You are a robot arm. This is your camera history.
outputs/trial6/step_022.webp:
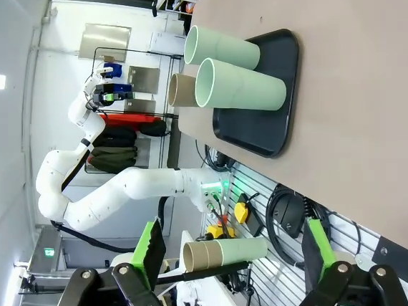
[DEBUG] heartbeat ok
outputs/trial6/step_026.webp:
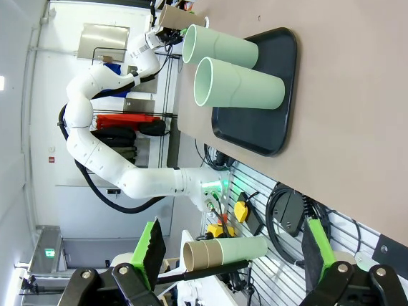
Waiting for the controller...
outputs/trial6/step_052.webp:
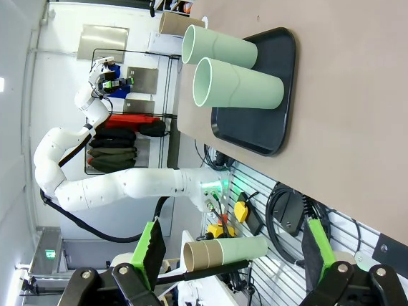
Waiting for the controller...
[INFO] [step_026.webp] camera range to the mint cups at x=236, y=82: 0.427 metres
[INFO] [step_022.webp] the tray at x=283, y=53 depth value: 0.490 metres
